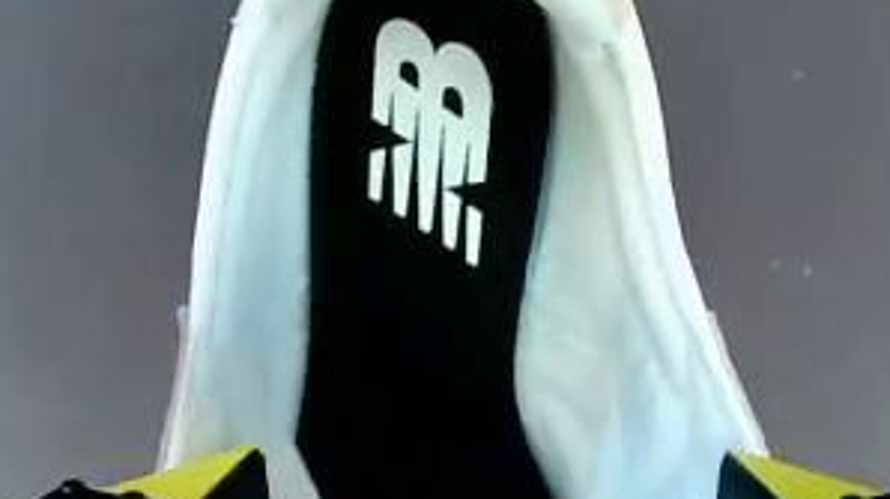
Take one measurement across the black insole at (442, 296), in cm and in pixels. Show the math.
Physical size ≈ 5.6 cm
Edges: (309, 299), (521, 295)
Size in the image = sqrt((521 - 309)^2 + (299 - 295)^2) = 212 px
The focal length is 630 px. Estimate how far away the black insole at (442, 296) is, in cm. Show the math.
Distance from the camera = focal length * physical size / size in the image = 630 * 5.6 / 212 = 16.6 cm
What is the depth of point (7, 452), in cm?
20.6
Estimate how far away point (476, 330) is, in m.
0.164
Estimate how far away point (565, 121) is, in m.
0.142
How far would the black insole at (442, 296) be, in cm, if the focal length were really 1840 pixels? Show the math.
Distance from the camera = focal length * physical size / size in the image = 1840 * 5.6 / 212 = 48.6 cm
